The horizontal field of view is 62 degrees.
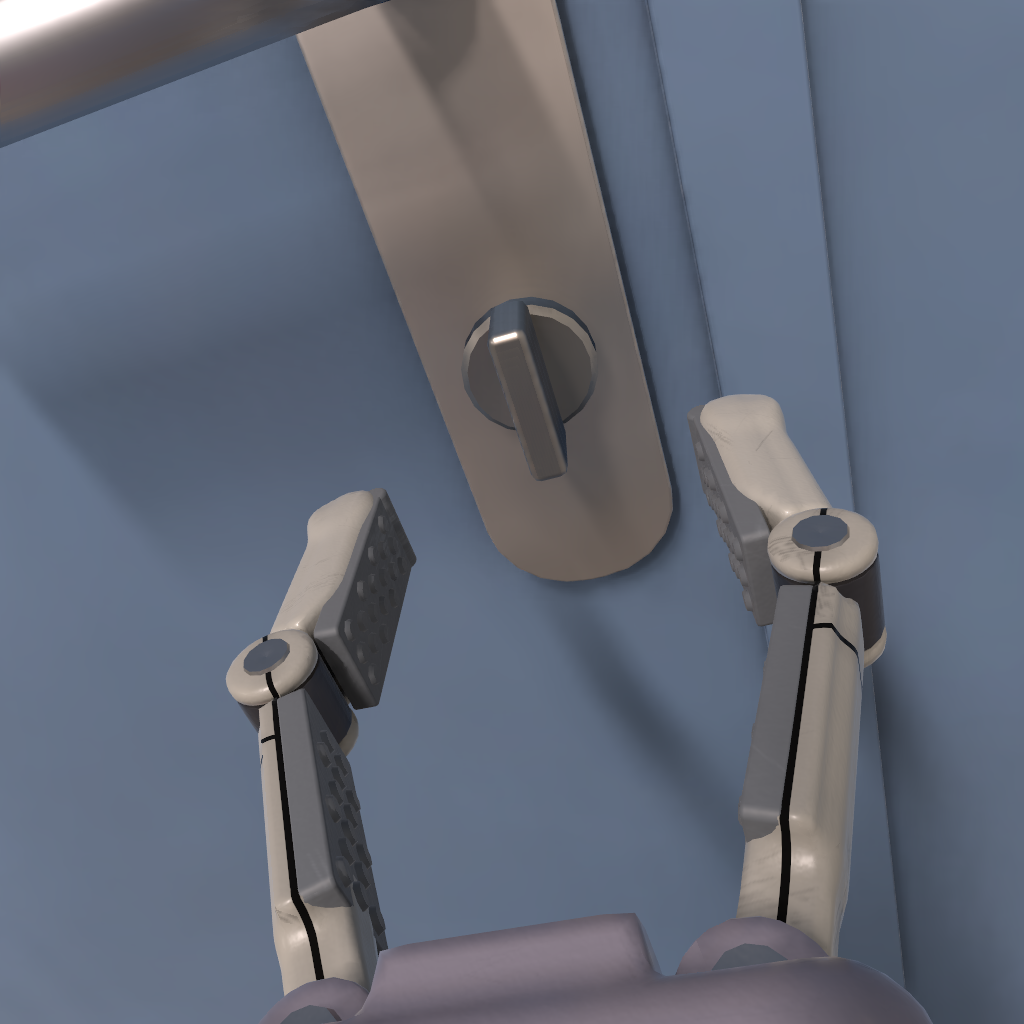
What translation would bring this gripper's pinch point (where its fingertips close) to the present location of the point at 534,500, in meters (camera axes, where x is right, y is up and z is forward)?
(0.001, 0.006, 0.084)

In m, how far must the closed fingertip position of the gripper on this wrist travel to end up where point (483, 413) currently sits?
0.069

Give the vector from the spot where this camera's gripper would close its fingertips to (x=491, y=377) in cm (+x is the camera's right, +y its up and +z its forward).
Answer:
(-0.9, 3.2, 5.7)

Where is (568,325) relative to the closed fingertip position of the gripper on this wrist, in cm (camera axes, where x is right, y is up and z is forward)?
(0.7, 4.2, 5.1)

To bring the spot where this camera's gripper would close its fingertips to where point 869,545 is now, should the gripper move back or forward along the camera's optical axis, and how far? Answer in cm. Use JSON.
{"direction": "back", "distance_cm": 3.6}

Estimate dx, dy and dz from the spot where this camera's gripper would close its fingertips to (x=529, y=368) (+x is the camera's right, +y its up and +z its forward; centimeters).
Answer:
(-0.2, 3.1, 3.6)

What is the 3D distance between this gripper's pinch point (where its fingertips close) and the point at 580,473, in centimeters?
8.2

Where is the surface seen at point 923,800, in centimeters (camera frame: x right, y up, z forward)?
(13.7, -9.6, 28.5)

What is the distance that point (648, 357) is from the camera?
200 millimetres

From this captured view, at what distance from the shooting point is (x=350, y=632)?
11.4 cm

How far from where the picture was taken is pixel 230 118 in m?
0.174

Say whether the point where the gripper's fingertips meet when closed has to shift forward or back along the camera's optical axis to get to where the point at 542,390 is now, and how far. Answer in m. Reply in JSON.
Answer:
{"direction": "forward", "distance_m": 0.040}

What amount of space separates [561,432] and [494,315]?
28 mm

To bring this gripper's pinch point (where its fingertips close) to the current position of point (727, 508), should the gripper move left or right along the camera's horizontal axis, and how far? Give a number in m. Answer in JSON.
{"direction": "right", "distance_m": 0.023}

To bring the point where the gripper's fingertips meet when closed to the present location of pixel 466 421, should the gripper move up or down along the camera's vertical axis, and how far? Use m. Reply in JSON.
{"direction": "up", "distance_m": 0.024}

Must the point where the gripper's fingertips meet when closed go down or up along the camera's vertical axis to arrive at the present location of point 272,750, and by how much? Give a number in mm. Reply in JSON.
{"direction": "down", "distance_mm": 24}

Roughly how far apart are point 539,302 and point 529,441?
3.1 cm

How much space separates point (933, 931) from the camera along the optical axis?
1.069 feet

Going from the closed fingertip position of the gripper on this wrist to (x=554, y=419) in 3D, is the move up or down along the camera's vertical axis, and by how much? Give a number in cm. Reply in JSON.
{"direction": "up", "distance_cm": 2.2}

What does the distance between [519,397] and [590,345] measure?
2.5 cm
